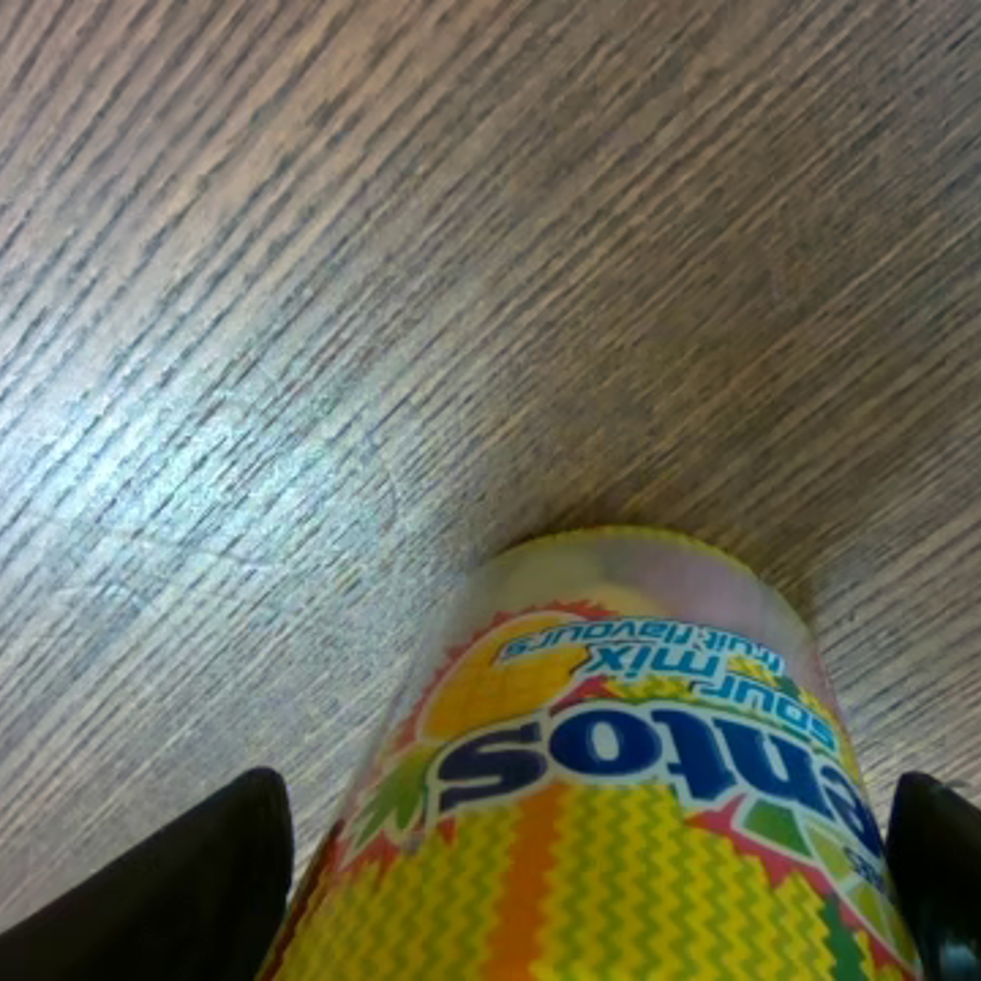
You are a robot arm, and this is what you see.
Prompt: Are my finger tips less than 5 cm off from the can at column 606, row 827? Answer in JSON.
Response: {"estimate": true}

